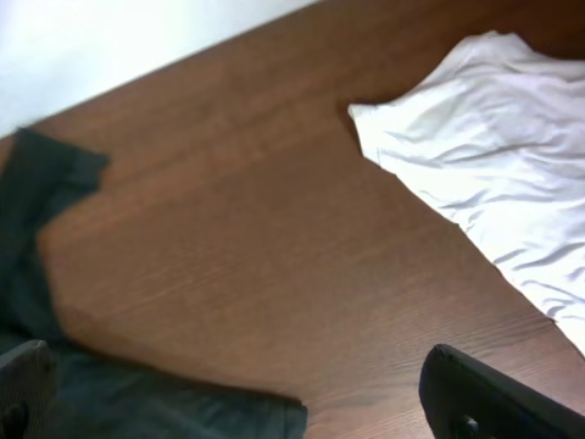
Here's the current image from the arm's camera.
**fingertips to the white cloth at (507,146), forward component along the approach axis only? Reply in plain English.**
The fingertips would come level with the white cloth at (507,146) after a forward move of 33.5 cm.

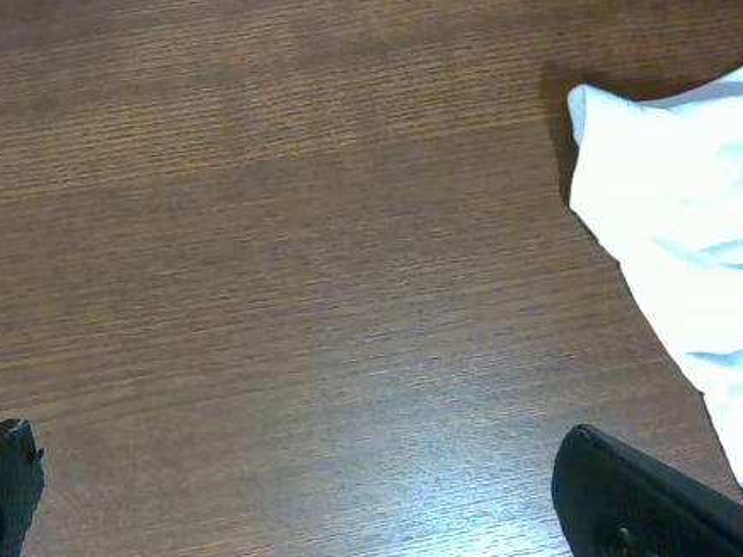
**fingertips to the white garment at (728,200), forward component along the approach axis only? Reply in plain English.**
The fingertips would come level with the white garment at (728,200) after a forward move of 19.0 cm.

